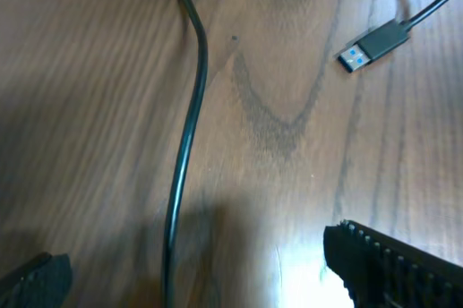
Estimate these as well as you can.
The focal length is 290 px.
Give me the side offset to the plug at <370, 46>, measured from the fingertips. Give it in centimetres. It comes to 9.9 centimetres to the right.
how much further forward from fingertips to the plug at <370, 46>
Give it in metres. Something like 0.103 metres.
